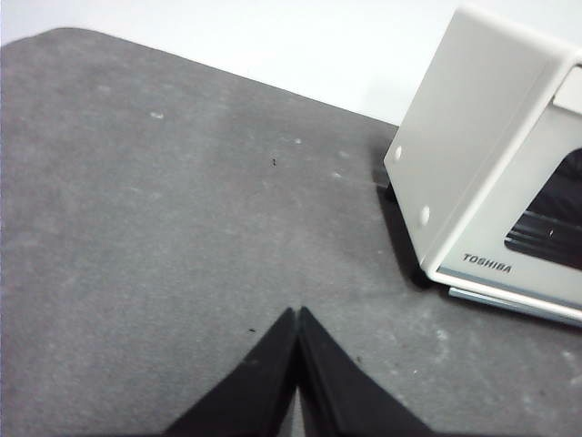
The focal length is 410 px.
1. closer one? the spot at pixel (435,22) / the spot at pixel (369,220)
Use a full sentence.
Between the spot at pixel (435,22) and the spot at pixel (369,220), the one closer to the camera is the spot at pixel (369,220).
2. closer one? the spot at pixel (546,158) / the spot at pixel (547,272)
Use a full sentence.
Between the spot at pixel (546,158) and the spot at pixel (547,272), the one closer to the camera is the spot at pixel (546,158).
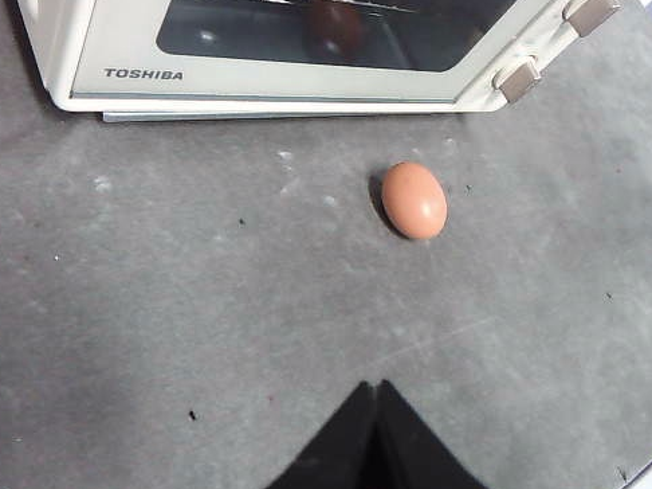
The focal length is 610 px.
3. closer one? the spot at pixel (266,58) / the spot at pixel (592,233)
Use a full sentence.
Between the spot at pixel (266,58) and the spot at pixel (592,233), the one closer to the camera is the spot at pixel (266,58).
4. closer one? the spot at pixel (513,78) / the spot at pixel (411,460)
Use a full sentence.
Between the spot at pixel (513,78) and the spot at pixel (411,460), the one closer to the camera is the spot at pixel (411,460).
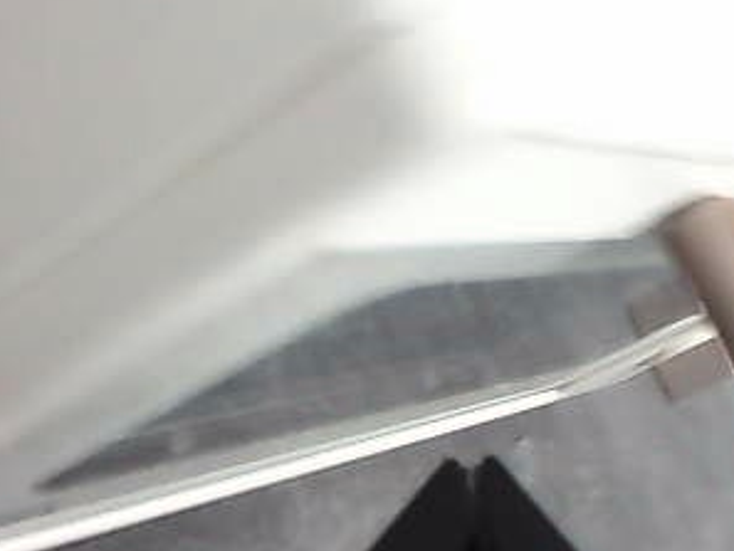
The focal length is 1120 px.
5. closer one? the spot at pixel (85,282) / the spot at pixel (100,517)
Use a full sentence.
Between the spot at pixel (85,282) and the spot at pixel (100,517), the one closer to the camera is the spot at pixel (85,282).
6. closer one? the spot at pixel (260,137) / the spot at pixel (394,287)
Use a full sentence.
Between the spot at pixel (260,137) and the spot at pixel (394,287), the one closer to the camera is the spot at pixel (260,137).
